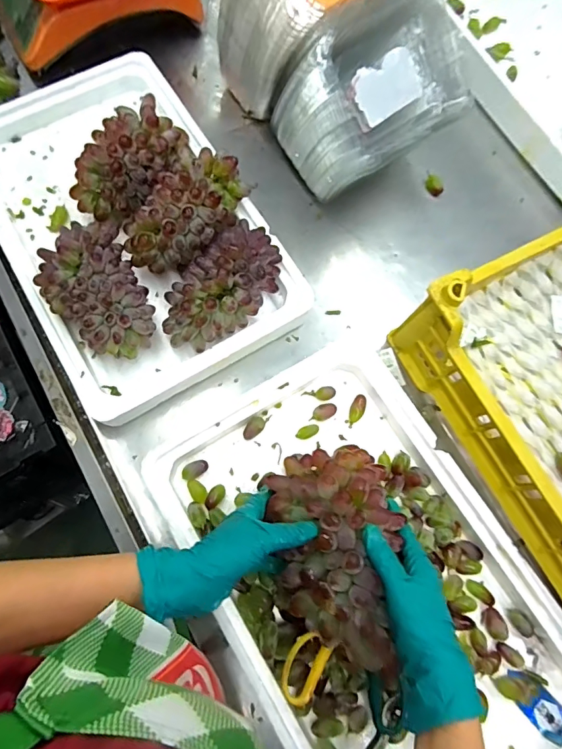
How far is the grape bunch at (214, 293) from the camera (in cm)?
50.6
